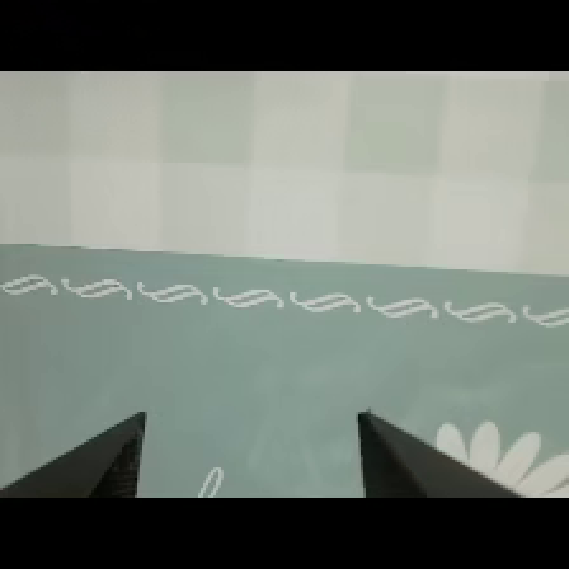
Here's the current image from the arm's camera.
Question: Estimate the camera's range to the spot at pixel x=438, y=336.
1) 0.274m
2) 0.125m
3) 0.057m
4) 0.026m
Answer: 1) 0.274m

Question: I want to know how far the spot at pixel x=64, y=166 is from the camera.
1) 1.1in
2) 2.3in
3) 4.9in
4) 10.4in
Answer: 4) 10.4in

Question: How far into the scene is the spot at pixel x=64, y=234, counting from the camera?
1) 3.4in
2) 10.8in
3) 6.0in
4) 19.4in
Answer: 2) 10.8in

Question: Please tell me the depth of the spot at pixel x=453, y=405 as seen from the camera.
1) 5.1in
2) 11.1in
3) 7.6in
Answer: 2) 11.1in

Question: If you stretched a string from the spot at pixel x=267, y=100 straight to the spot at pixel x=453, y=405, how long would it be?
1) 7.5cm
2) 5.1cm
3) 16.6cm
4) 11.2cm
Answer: 3) 16.6cm

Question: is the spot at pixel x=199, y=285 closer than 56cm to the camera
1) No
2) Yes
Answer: 2) Yes

